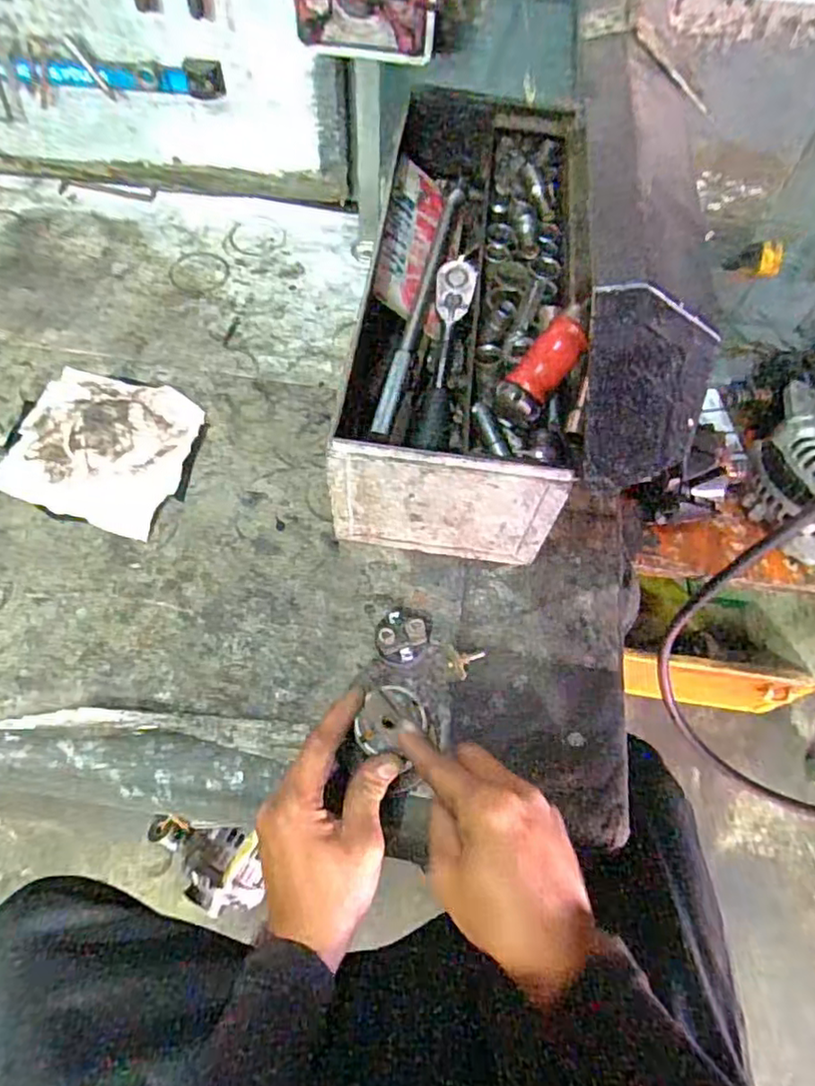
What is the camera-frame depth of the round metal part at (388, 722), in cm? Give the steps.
Edges: (353, 722), (428, 722)
True span across the line of sight ~ 5.2 cm
Span in the image = 428 - 353 = 75 px
Focal length ~ 620 px
Distance from the camera = focal length * true span / span in the image = 620 * 5.2 / 75 = 43.0 cm
